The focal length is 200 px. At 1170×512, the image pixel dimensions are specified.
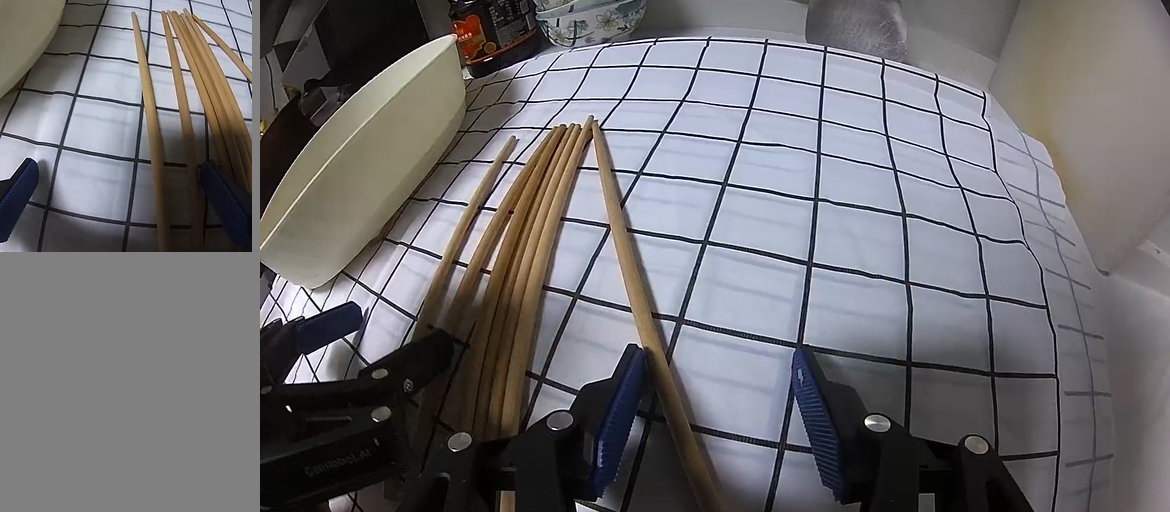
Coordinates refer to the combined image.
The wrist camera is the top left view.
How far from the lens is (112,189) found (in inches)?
4.56

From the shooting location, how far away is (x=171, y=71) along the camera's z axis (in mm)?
155

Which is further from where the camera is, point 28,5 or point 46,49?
point 46,49

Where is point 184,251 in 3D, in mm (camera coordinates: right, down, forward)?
(34, 76, 101)

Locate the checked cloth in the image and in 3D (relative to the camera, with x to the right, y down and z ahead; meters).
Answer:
(86, 67), at (-0.030, -0.045, 0.151)

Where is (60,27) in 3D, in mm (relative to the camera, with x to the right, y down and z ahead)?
(-62, -93, 171)

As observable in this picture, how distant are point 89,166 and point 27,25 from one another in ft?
0.306

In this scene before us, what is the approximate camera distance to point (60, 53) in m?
0.156

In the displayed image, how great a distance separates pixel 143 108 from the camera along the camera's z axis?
0.459ft

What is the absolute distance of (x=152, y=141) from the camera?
5.12 inches

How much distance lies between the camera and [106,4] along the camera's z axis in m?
0.188

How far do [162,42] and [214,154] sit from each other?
10.5cm

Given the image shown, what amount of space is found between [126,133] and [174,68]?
0.067 metres

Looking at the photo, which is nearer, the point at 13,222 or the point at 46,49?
the point at 13,222

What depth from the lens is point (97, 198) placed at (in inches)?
4.43

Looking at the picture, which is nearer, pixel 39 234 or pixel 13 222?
pixel 13 222

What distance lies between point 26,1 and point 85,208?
121 millimetres

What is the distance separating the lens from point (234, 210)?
0.074 meters
